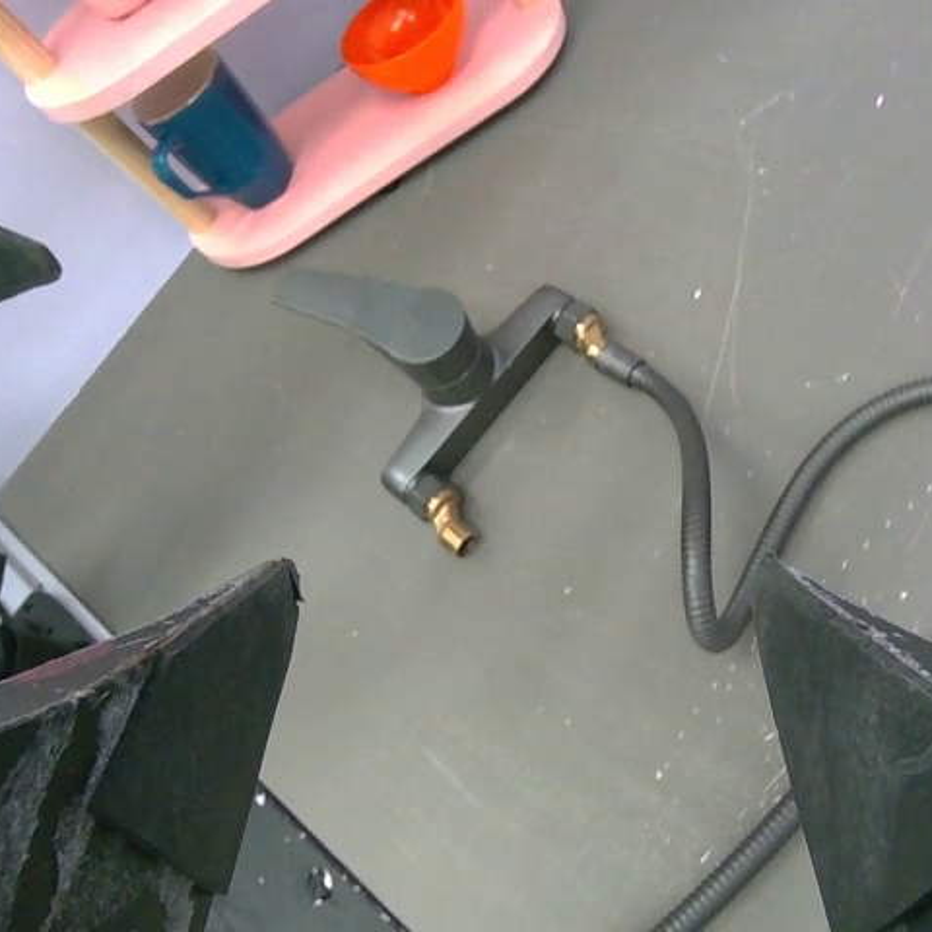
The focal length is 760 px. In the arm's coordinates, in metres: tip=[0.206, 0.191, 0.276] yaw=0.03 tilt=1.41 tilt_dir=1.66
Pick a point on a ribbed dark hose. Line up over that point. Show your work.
Ribbed dark hose: pixel (715, 632)
Where the gripper would land: (728, 773)
Error right in the picture ≈ 0.005 m
Error up in the picture ≈ 0.061 m
Picture right, in the arm's axes = (cos(yaw), sin(yaw)) = (cos(0.03), sin(0.03)) = (1.000, 0.030)
Picture up, in the arm's axes = (-sin(yaw), cos(yaw)) = (-0.030, 1.000)
Move = error right * picture right + error up * picture up = 0.005 * (1.000, 0.030) + 0.061 * (-0.030, 1.000) = (0.003, 0.061) m
Target = tip + move = (0.206, 0.191) + (0.003, 0.061) = (0.209, 0.252) m
Distance to move = sqrt(0.003^2 + 0.061^2) = 0.061 m
Already lined up (within 0.02 m)? 0.061 >= 0.02, so no
